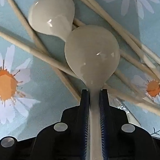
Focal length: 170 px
Is the chopsticks at (144, 57) less than 0.2 meters out from the lens? Answer: yes
Not the pixel distance, the real one: how far is the chopsticks at (144, 57) from the spot at (119, 25)? Reply in plain English. Answer: The spot at (119, 25) lies at a distance from the chopsticks at (144, 57) of about 0.037 meters.
distance camera the spot at (137, 1)
Reply in plain English. Answer: The picture puts the spot at (137, 1) at a depth of 0.146 meters.
Find the distance between the spot at (63, 7) and the camera. Reply in plain English. Answer: The spot at (63, 7) lies at roughly 0.133 meters from the camera.
Say which is more distant from the camera: the spot at (140, 95) or the spot at (83, 63). Reply in plain English. Answer: Comparing the spot at (140, 95) with the spot at (83, 63), the object at greater depth is the spot at (140, 95).
What is the depth value of the spot at (119, 25)? Reply in plain English. Answer: The spot at (119, 25) is at a depth of 0.145 meters.
Range to the spot at (119, 88)? Reply in plain English. Answer: In this image, the depth of the spot at (119, 88) is roughly 0.144 meters.
What's the distance to the spot at (83, 36) from the camera position? Reply in plain English. Answer: The camera is separated from the spot at (83, 36) by 0.125 meters.
